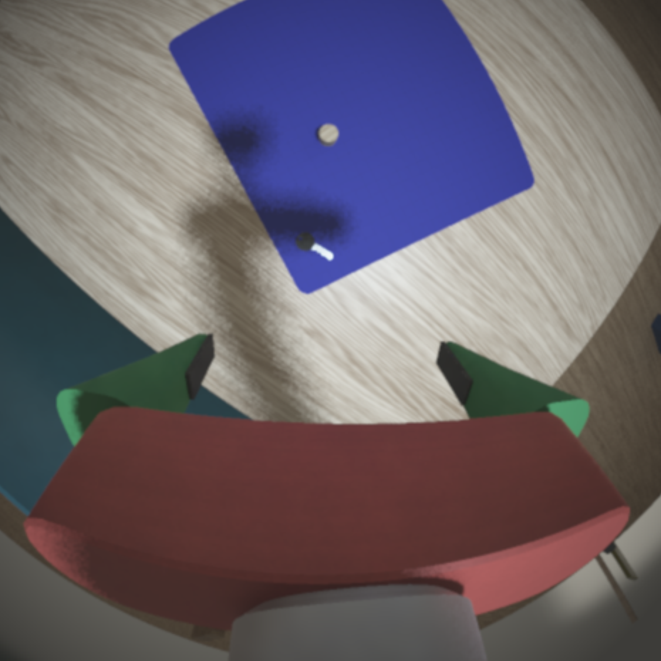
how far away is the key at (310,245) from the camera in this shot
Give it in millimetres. Roughly 397mm
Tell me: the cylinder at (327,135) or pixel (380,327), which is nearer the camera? The cylinder at (327,135)
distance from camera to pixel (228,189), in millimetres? Roughly 370mm
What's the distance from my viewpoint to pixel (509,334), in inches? Roughly 18.2in
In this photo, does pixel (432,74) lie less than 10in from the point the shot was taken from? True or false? False
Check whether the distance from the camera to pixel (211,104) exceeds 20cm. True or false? True
